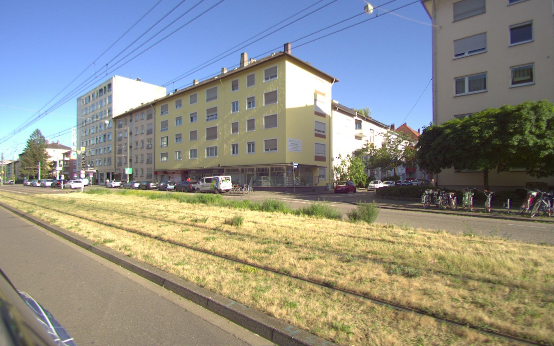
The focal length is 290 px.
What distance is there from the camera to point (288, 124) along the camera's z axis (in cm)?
3297

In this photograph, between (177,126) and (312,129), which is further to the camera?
(177,126)

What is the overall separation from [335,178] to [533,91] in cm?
2846

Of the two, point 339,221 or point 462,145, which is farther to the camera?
point 462,145

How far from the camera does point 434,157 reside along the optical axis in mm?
16966

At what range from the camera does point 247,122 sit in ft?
121

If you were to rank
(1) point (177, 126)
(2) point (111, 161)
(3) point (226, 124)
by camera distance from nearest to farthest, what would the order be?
(3) point (226, 124), (1) point (177, 126), (2) point (111, 161)

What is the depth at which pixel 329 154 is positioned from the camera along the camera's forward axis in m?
39.7

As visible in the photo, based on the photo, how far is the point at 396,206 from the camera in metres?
17.2

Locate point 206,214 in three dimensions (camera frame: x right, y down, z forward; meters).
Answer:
(-2.57, 1.62, 11.19)

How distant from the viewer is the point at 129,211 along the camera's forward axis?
12.6 meters

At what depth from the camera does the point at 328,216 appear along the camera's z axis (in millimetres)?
10080

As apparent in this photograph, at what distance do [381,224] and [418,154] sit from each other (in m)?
12.6

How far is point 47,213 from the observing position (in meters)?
12.0

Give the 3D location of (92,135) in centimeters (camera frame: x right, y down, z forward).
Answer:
(-4693, -920, 7490)

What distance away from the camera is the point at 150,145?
54.6 metres

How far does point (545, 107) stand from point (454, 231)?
10.0 metres

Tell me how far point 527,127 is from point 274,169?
2372cm

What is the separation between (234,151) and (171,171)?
44.8 ft

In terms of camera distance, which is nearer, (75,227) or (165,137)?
(75,227)

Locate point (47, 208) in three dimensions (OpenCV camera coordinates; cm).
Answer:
(-1084, 172, 1386)

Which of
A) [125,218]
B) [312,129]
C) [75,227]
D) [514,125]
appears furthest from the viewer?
[312,129]

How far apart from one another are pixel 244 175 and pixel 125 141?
3778 cm
